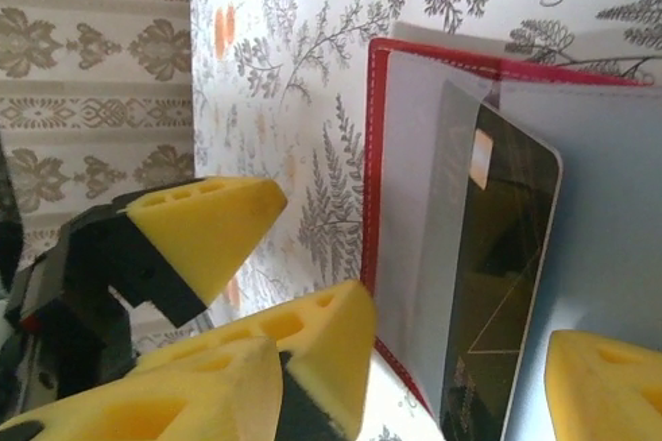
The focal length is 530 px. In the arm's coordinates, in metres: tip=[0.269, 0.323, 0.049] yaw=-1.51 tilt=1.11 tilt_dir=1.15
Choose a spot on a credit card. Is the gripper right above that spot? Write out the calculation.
Credit card: pixel (503, 239)
Going straight down, the gripper lands at: (543, 328)
Offset right in the image ~ -0.011 m
Offset up in the image ~ 0.017 m
Image right, in the arm's axes = (cos(yaw), sin(yaw)) = (cos(-1.51), sin(-1.51)) = (0.061, -0.998)
Image up, in the arm's axes = (-sin(yaw), cos(yaw)) = (0.998, 0.061)
Move = offset right * image right + offset up * image up = -0.011 * (0.061, -0.998) + 0.017 * (0.998, 0.061) = (0.016, 0.012) m
New position = tip + move = (0.269, 0.323) + (0.016, 0.012) = (0.285, 0.335) m
Distance to move = sqrt(0.016**2 + 0.012**2) = 0.02000 m
Lined up (within 0.02 m)? 0.02000 >= 0.02, so no
